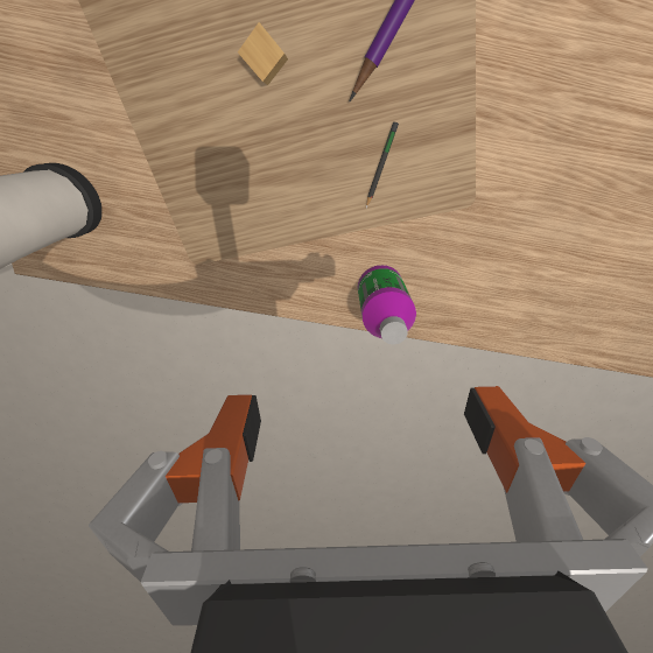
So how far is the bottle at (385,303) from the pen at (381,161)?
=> 174mm
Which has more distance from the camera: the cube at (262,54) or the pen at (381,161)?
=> the pen
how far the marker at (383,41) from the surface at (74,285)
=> 1277mm
